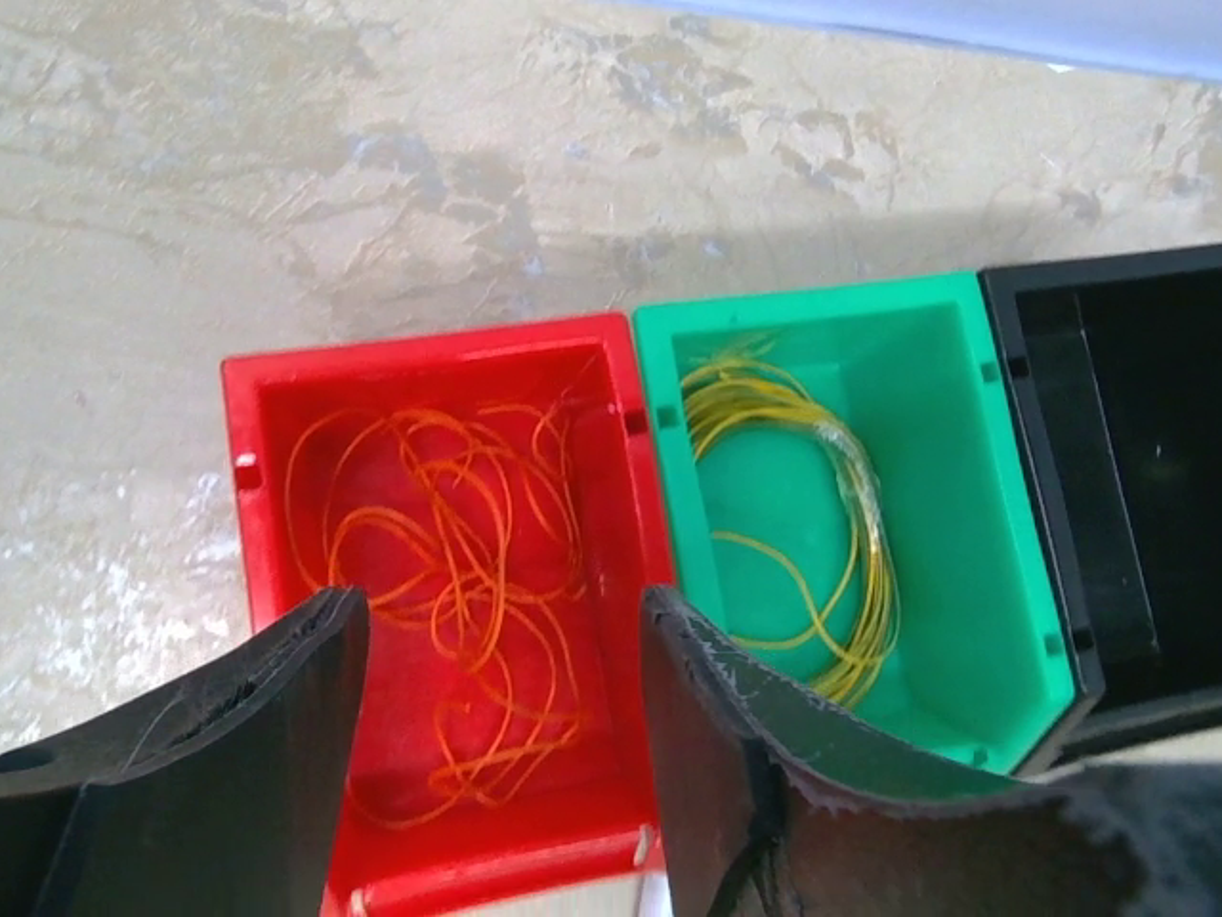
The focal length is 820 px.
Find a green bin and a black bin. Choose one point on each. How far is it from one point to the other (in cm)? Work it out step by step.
Green bin: pixel (883, 344), depth ~ 30.4 cm
Black bin: pixel (1175, 457), depth ~ 33.1 cm
Gap in the image plane ~ 13.8 cm
Depth gap = 33.1 - 30.4 = 2.7 cm
Distance = sqrt(gap in the image plane**2 + depth gap**2) = sqrt(13.8**2 + 2.7**2) = 14.1 cm
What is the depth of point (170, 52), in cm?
31.8
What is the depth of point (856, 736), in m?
0.081
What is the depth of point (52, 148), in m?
0.306
